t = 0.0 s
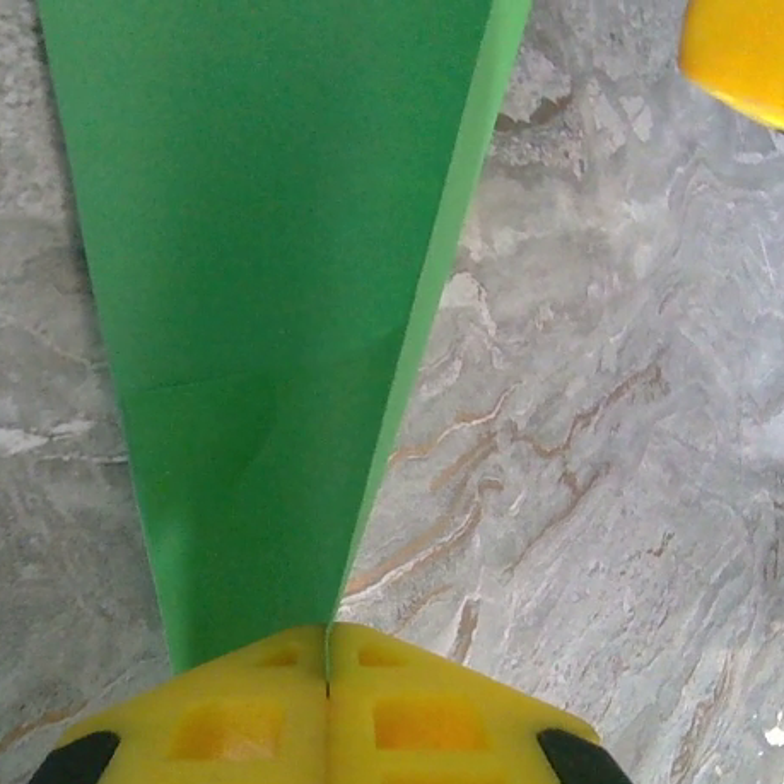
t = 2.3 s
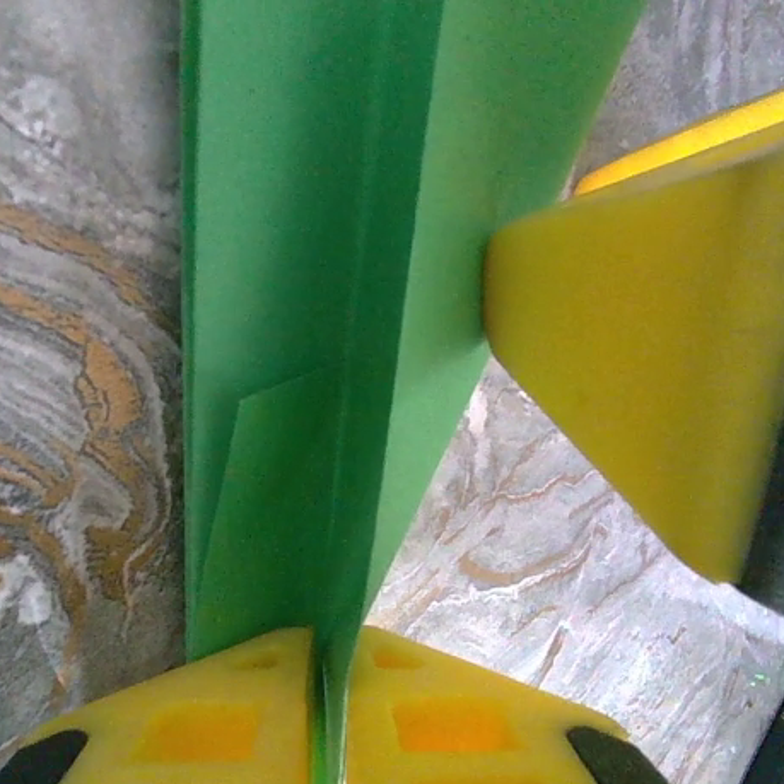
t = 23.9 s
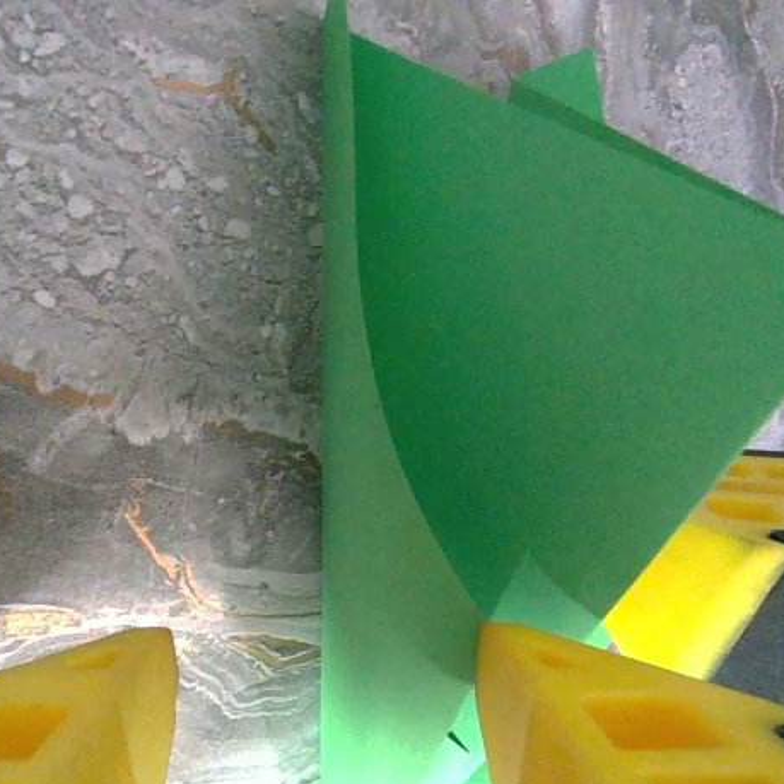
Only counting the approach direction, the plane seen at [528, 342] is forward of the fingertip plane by 16 mm.
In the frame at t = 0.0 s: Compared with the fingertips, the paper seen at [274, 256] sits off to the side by 7 mm left.
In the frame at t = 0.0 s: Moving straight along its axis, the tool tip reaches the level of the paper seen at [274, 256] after 22 mm.
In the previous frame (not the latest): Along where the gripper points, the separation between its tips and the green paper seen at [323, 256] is 11 mm.
